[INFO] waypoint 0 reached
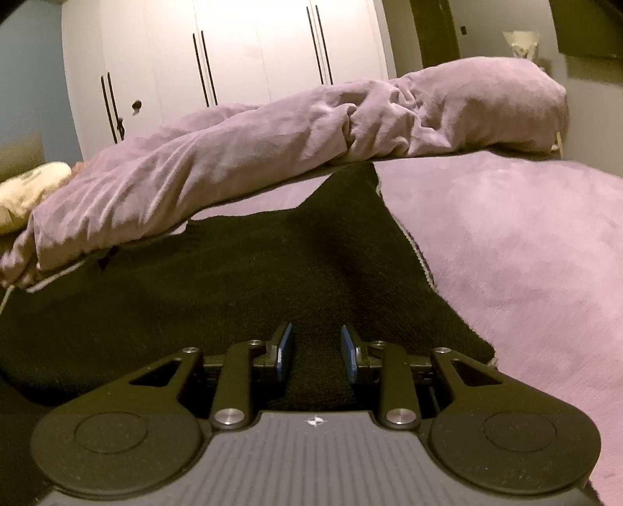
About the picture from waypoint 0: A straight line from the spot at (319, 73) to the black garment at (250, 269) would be 1921 millimeters long.
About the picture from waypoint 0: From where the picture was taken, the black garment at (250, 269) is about 195 millimeters away.
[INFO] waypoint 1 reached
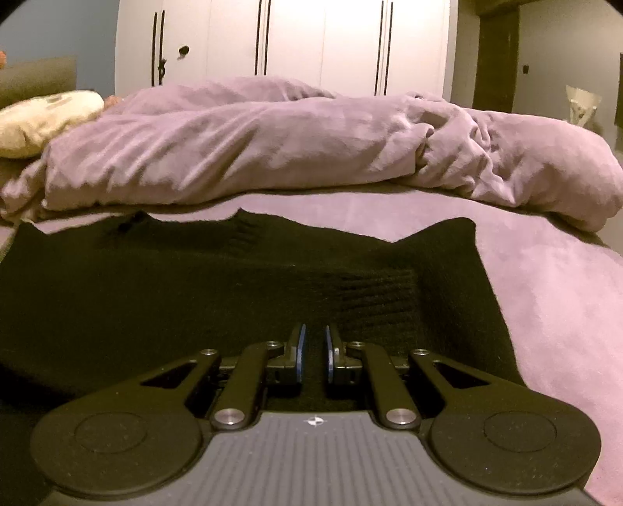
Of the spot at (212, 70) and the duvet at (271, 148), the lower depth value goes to the duvet at (271, 148).
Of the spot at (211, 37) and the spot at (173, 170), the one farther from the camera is the spot at (211, 37).
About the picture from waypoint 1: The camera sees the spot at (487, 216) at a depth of 367 millimeters.
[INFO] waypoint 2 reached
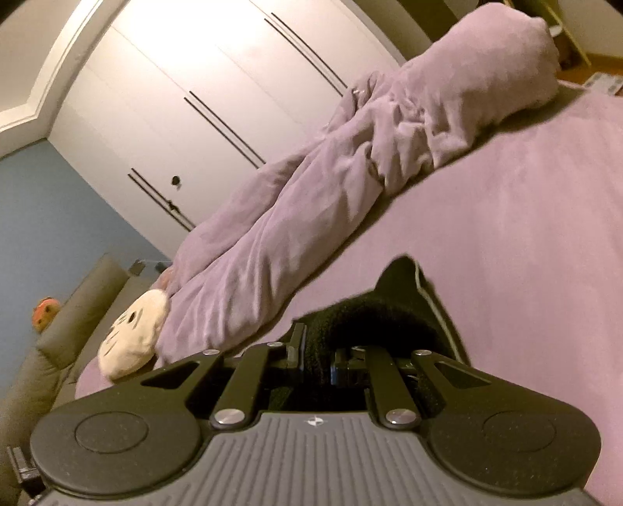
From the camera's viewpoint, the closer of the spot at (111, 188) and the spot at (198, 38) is the spot at (198, 38).
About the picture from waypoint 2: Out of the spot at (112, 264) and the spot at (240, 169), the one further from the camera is the spot at (240, 169).
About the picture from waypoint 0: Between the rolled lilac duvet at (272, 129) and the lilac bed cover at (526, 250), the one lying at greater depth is the rolled lilac duvet.
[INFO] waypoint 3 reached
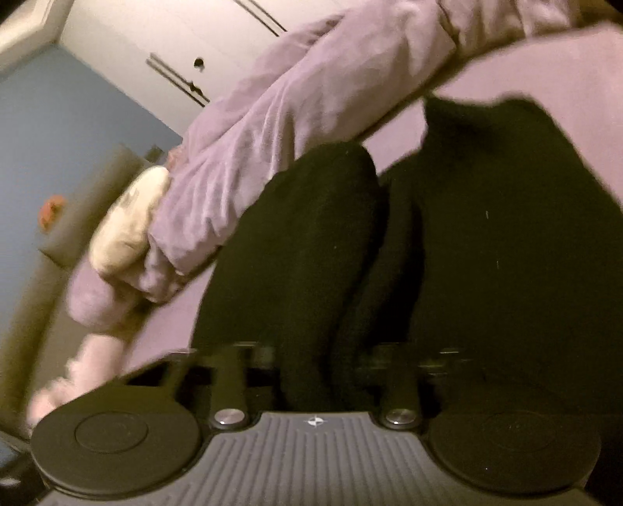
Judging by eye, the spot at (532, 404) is 50 millimeters from the camera.
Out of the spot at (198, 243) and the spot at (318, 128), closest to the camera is the spot at (318, 128).
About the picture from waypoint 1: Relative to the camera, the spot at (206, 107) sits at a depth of 567 millimeters.
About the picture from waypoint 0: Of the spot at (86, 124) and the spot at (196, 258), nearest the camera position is the spot at (196, 258).
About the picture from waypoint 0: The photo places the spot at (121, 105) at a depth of 1566 millimeters.
